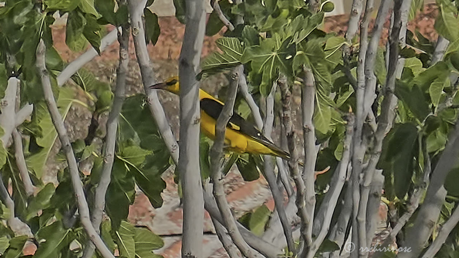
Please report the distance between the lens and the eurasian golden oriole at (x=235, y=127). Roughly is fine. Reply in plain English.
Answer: Maybe 1.5 m.
